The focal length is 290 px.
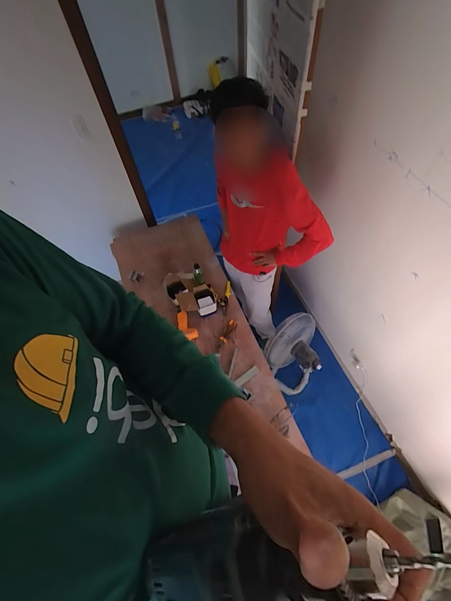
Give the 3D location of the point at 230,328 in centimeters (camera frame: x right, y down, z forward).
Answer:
(2.7, 15.0, 154.6)

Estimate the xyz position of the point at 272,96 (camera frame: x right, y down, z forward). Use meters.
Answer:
(0.193, -0.837, 1.198)

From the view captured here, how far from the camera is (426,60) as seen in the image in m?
0.80

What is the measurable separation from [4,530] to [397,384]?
1.83 meters

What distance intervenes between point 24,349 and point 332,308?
6.625 feet

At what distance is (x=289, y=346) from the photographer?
181.6cm

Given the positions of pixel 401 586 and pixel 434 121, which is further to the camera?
pixel 434 121

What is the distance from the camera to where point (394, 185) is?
3.779ft

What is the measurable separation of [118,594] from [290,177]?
1.08 meters

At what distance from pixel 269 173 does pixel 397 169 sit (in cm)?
47.2

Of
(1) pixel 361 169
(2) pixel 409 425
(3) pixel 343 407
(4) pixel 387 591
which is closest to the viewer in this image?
(4) pixel 387 591

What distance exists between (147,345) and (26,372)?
0.14 meters

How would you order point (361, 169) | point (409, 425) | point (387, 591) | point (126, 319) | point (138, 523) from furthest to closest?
point (409, 425), point (361, 169), point (126, 319), point (138, 523), point (387, 591)

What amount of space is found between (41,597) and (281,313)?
2.23m

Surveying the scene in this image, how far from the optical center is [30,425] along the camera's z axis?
194 millimetres

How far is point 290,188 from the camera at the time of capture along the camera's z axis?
105.0cm

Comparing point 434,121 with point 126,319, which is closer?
point 126,319

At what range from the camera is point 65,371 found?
0.23 metres

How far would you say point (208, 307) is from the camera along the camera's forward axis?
1530 millimetres

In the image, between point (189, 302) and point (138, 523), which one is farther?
point (189, 302)

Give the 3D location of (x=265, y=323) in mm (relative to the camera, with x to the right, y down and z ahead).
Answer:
(256, 148, 1884)

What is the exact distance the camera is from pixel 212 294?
1.55 meters

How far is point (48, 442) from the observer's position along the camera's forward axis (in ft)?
0.66
